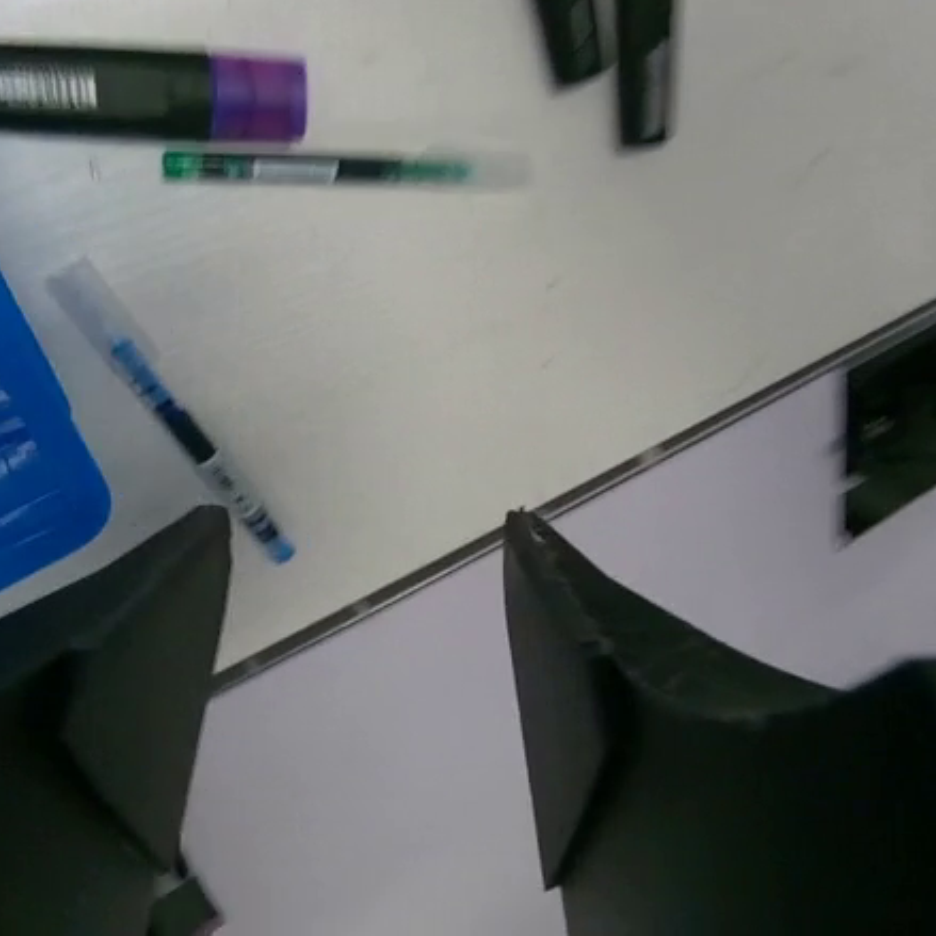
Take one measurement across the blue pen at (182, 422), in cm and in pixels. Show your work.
Actual size ≈ 13.9 cm
Edges: (66, 271), (287, 559)
Apparent size = √((287 - 66)² + (559 - 271)²) = 363 px
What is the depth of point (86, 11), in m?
0.255
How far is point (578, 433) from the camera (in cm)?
39.3
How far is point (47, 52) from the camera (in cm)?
24.6
